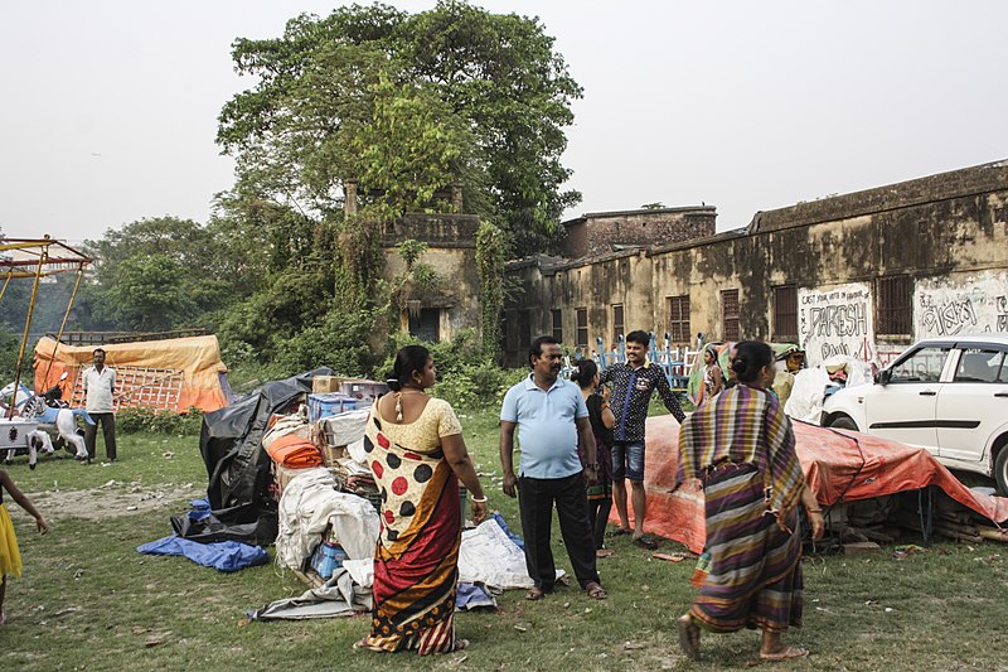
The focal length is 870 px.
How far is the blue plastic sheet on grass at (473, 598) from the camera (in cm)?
588.3
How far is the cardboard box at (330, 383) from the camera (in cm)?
957.0
